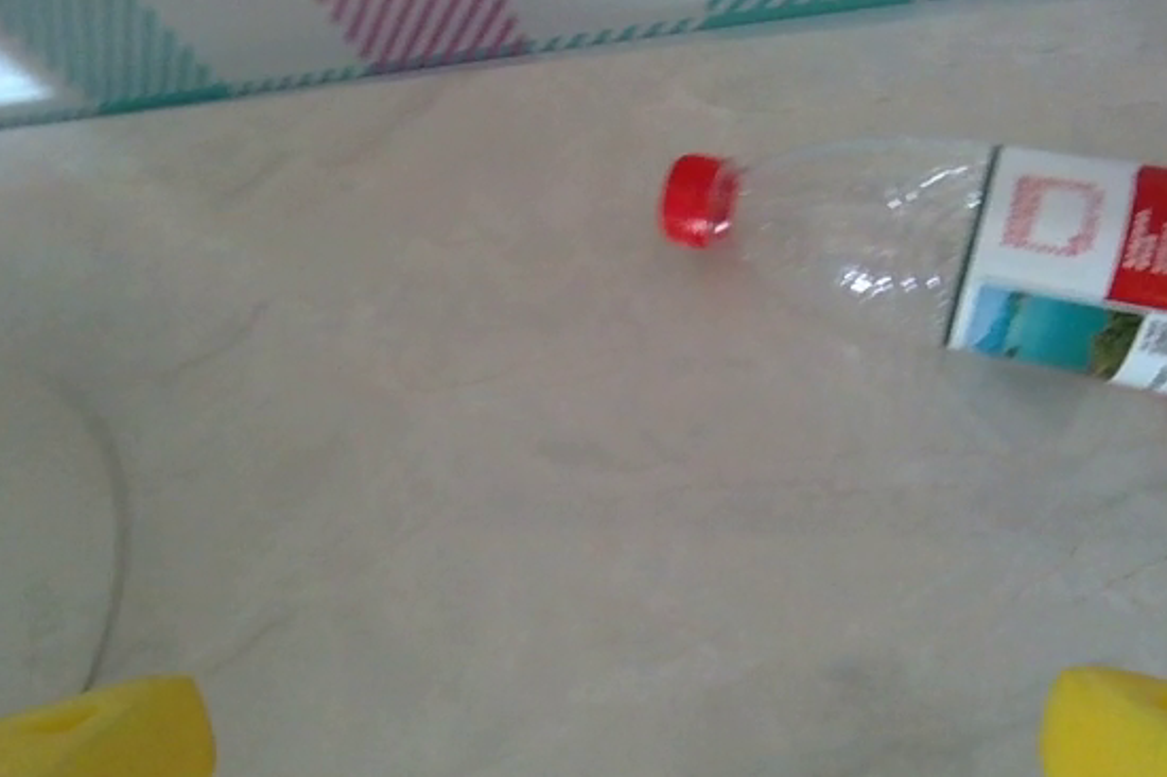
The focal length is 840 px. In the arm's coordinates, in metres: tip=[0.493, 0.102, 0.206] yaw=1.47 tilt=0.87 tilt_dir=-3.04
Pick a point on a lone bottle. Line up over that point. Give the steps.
Lone bottle: at (1044, 262)
Going straight down, the gripper lands at: (762, 733)
Gap right in the image ≈ 0.090 m
Gap up in the image ≈ 0.118 m
Image right, in the arm's axes = (cos(yaw), sin(yaw)) = (cos(1.47), sin(1.47)) = (0.101, 0.995)
Image up, in the arm's axes = (-sin(yaw), cos(yaw)) = (-0.995, 0.101)
Move = gap right × image right + gap up × image up = 0.090 × (0.101, 0.995) + 0.118 × (-0.995, 0.101) = (-0.108, 0.101) m
Target = tip + move = (0.493, 0.102) + (-0.108, 0.101) = (0.385, 0.203) m
Length of the move = √((-0.108)² + 0.101²) = 0.148 m
Already lined up (within 0.02 m)? 0.148 ≥ 0.02, so no
